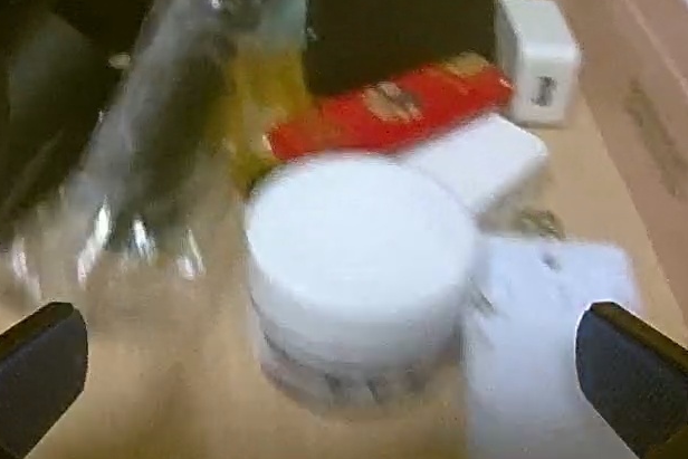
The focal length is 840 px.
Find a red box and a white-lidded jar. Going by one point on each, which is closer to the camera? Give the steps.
Red box: at (397, 105), depth ≈ 23.8 cm
White-lidded jar: at (352, 271), depth ≈ 17.3 cm
Comparison: 17.3 < 23.8
Answer: white-lidded jar
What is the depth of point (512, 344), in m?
0.187
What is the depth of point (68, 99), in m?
0.234
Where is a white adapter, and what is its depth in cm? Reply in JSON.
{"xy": [540, 64], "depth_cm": 27.5}
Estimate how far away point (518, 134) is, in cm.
25.1
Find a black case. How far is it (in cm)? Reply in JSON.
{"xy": [397, 32], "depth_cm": 26.7}
